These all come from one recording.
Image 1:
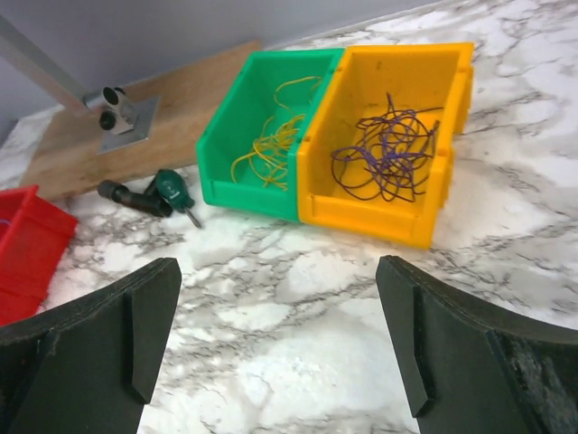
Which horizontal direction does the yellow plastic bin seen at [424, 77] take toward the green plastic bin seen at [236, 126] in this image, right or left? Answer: Left.
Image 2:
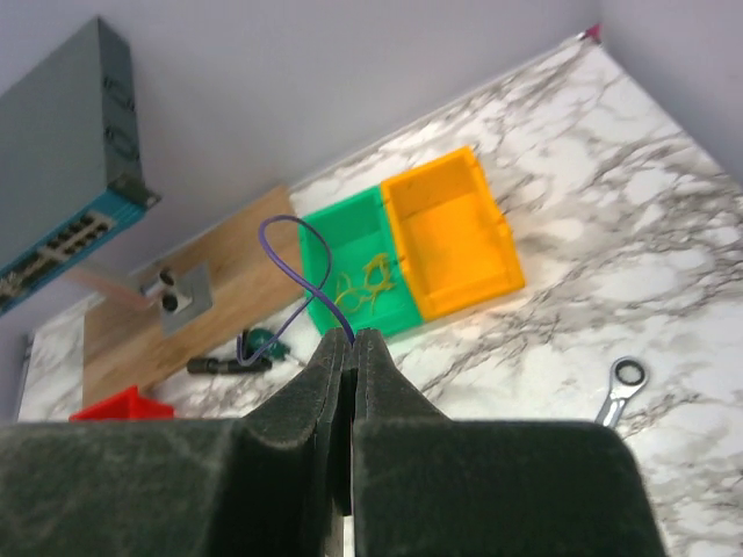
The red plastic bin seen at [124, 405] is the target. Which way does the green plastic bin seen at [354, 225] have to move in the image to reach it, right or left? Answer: Left.
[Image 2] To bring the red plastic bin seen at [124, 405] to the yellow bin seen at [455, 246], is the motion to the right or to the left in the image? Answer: Right.
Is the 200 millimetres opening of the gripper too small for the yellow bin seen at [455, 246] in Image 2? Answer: Nope.
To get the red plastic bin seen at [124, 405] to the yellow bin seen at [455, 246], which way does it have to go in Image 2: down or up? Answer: Up.
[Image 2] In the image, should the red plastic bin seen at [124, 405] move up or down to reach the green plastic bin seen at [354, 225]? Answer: Up.
